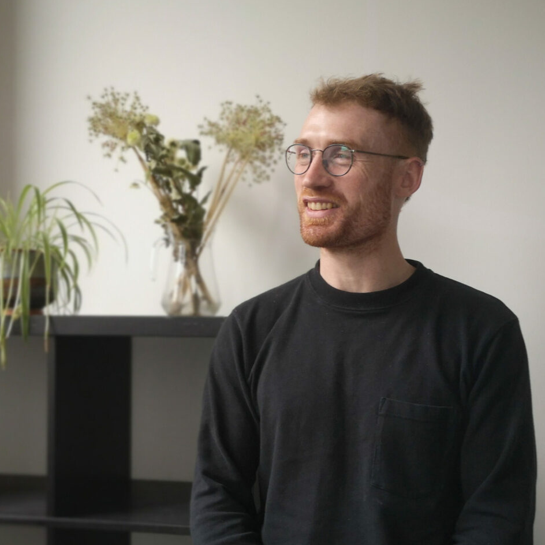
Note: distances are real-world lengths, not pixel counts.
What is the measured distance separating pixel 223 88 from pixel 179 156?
0.25 meters

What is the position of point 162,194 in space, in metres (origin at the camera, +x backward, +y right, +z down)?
(-1.91, -0.29, -0.20)

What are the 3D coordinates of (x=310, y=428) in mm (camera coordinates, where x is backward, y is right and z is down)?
(-1395, 73, 296)

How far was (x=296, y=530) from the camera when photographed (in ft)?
4.52

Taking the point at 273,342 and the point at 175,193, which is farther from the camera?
the point at 175,193

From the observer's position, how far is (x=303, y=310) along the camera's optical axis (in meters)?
1.49

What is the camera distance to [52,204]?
2.19m

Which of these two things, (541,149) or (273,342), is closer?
(273,342)

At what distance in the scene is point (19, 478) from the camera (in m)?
2.20

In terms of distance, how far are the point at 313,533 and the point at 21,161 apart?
4.78 ft

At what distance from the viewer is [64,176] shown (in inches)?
86.3

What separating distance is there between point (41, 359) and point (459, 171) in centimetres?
135

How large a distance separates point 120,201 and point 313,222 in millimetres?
937

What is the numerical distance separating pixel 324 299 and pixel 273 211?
659mm

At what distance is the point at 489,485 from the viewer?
1297mm

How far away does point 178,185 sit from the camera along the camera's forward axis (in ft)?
6.20

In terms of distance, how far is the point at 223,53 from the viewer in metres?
2.10

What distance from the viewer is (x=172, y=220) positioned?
6.21 ft

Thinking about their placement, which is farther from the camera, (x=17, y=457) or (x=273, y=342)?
(x=17, y=457)

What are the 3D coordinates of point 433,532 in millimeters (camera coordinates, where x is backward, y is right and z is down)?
(-1341, 294, 473)

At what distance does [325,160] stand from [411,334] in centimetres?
37
